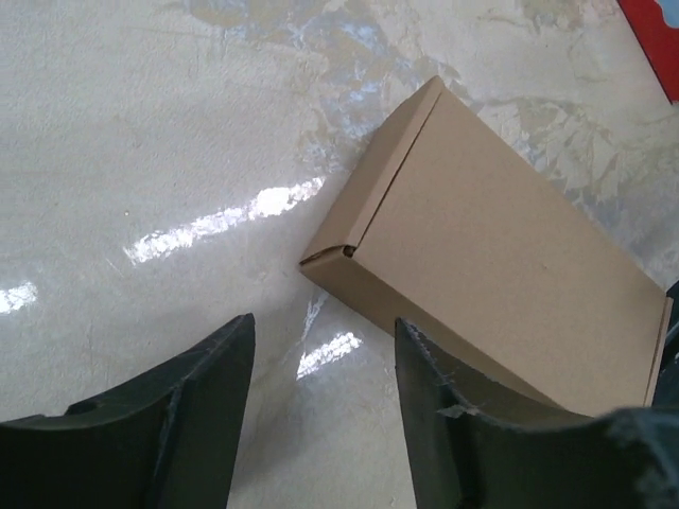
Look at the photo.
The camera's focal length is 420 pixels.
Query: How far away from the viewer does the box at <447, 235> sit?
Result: The box at <447, 235> sits 16.7 cm from the camera.
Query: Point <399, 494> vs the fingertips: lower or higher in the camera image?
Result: Point <399, 494> is lower in the camera image.
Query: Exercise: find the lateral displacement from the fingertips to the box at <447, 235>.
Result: For the fingers to line up with the box at <447, 235>, the hand should shift 4.9 cm right.
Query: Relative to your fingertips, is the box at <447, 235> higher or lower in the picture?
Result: The box at <447, 235> is higher in the picture.
